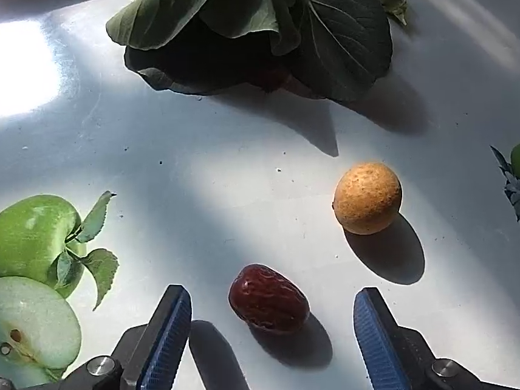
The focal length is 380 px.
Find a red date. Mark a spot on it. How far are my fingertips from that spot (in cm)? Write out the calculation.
Where the fingertips would meet: at (270, 305), depth ≈ 13.1 cm
Red date: at (263, 296), depth ≈ 11.9 cm
Forward = object depth - fingertip depth = 11.9 - 13.1 = -1.2 cm
Right of the fingertips ≈ -0.2 cm
Down from the fingertips ≈ -0.6 cm
Distance = sqrt(forward^2 + right^2 + down^2) = sqrt((-1.2)^2 + (-0.2)^2 + (-0.6)^2) = 1.4 cm
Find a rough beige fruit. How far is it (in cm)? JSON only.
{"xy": [368, 192], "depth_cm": 13.1}
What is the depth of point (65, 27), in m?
0.180
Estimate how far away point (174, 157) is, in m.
0.154
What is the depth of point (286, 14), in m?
0.167
